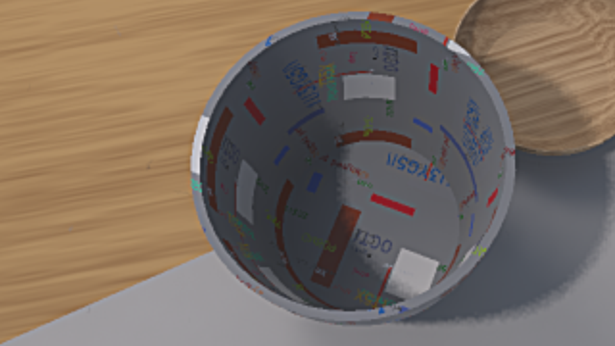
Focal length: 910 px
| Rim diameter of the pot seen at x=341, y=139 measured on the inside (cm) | 11 |
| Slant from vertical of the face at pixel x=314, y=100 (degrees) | 10 |
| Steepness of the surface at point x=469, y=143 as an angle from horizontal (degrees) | 81 |
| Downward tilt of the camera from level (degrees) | 70 |
